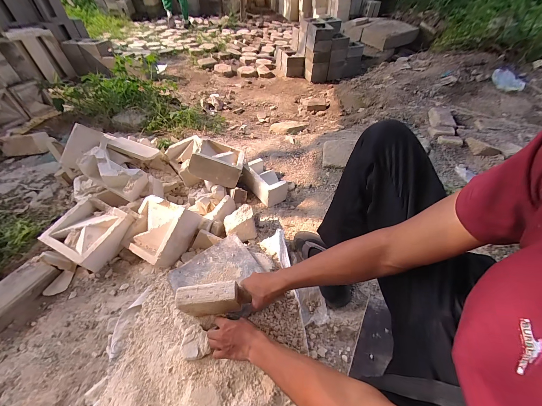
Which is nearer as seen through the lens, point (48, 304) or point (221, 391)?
point (221, 391)

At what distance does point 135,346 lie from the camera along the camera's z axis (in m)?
0.587

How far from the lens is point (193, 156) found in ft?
2.852

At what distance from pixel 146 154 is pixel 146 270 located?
0.542 metres

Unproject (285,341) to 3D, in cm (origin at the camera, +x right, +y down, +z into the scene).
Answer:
(3.9, 36.2, 59.6)

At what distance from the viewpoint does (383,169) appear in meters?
0.463

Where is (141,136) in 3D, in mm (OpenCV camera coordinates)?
(-734, -377, 1285)

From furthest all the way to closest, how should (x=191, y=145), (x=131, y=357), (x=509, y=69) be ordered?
(x=509, y=69), (x=191, y=145), (x=131, y=357)

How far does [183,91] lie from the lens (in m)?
2.137

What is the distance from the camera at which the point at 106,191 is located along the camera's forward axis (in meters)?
0.872

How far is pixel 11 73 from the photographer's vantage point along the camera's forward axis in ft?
4.541

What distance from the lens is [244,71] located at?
2.580 metres

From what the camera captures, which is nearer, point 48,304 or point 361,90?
point 48,304

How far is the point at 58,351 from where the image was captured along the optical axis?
613 millimetres

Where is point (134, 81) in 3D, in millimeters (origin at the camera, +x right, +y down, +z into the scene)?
(-954, -846, 1585)

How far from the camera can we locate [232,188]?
0.959m

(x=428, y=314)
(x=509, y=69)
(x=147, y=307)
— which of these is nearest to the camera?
(x=428, y=314)

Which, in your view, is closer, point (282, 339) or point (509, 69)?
point (282, 339)

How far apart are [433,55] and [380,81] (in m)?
0.673

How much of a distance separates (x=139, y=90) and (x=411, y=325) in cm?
193.4

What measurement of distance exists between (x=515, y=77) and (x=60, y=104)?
128.43 inches

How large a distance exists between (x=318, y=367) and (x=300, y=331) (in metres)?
0.298

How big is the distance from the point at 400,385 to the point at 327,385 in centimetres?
10.5
